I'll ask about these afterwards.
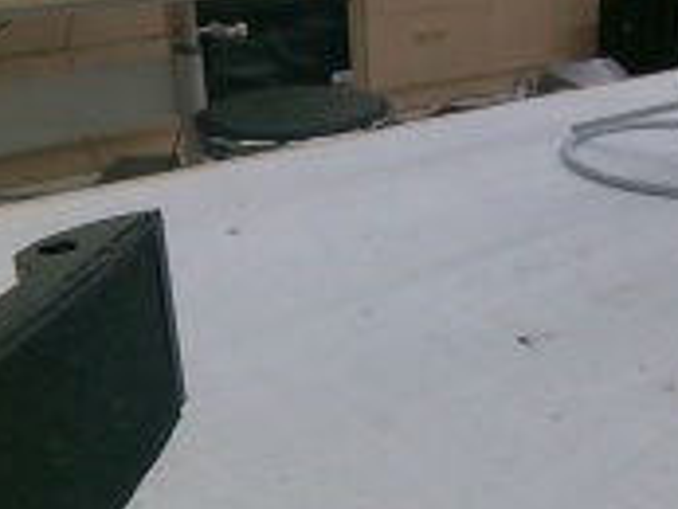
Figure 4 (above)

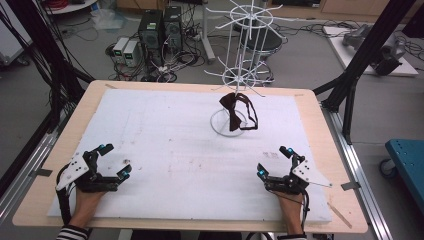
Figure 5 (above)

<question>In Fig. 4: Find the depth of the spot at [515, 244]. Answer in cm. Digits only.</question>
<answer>34.7</answer>
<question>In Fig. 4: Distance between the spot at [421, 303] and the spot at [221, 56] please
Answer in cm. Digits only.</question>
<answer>254.9</answer>
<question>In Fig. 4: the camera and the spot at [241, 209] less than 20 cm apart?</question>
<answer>no</answer>
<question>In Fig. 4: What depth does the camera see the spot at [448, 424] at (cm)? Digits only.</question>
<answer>23.4</answer>
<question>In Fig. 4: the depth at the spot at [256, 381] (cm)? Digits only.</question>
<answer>26.6</answer>
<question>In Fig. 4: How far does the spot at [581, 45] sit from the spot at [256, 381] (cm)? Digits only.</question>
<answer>345.6</answer>
